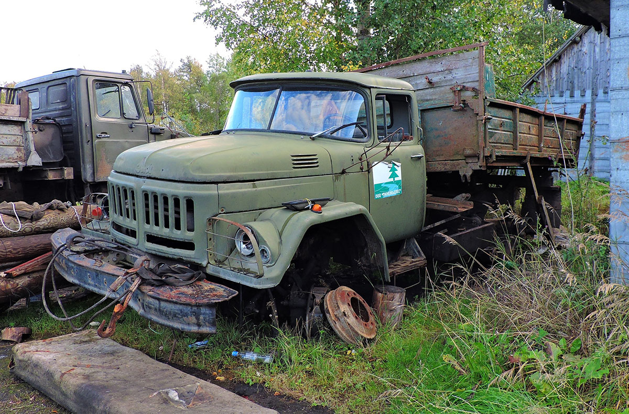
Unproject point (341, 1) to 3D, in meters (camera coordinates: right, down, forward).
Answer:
(0.66, -5.04, 12.18)

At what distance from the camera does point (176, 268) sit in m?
3.68

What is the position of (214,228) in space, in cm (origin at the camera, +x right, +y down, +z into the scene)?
(-71, 15, 353)

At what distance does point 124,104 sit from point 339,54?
595cm

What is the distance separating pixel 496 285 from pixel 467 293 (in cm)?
31

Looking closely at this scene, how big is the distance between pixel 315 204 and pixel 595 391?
7.06 ft

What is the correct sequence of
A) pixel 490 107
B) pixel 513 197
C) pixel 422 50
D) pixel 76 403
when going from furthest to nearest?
pixel 422 50 → pixel 513 197 → pixel 490 107 → pixel 76 403

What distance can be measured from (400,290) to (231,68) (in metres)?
28.2

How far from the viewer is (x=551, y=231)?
576 cm

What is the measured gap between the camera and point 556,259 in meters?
4.12

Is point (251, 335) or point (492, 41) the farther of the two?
point (492, 41)

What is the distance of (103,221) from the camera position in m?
4.85

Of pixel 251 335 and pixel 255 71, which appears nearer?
pixel 251 335

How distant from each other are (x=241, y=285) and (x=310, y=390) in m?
0.99

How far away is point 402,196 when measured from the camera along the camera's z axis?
5.04 meters

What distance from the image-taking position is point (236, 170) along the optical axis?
3.69m

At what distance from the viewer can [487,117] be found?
5336 millimetres

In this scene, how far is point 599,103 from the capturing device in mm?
13375

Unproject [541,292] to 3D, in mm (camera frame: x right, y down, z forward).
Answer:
(1711, 641, 3744)

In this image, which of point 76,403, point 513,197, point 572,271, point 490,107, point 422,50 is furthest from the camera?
point 422,50

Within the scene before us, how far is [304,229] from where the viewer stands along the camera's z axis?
11.6 feet

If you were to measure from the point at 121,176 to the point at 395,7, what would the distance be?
8978mm

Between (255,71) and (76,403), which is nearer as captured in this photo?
(76,403)
